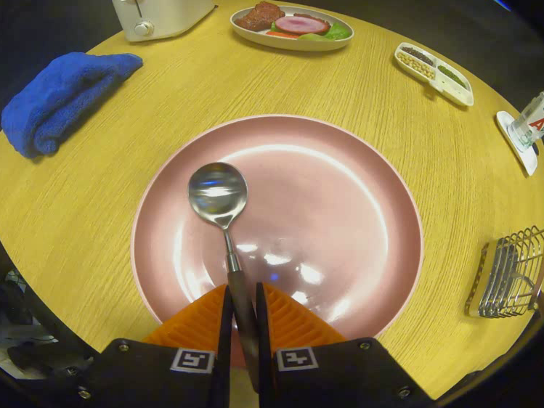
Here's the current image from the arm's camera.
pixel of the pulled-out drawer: no pulled-out drawer visible
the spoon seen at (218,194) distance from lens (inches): 7
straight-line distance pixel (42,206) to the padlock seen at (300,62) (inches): not in the image
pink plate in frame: yep
